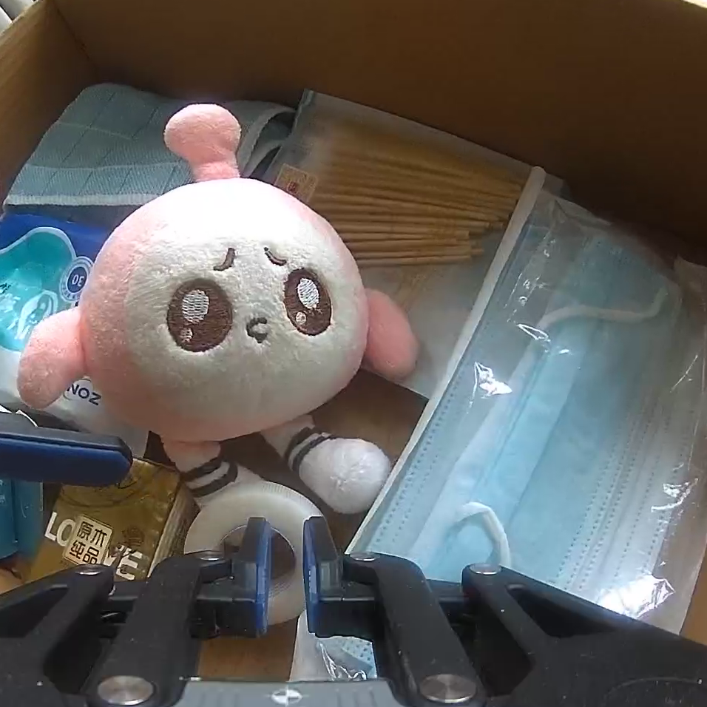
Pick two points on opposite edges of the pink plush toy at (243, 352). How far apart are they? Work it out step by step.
Physical span ≈ 9.4 cm
Edge pixels: (174, 462), (327, 223)
Span in pixels = √((327 − 174)² + (462 − 223)²) = 284 px
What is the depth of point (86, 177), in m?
0.250
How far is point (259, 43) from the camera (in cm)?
21.5
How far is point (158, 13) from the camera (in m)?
0.219
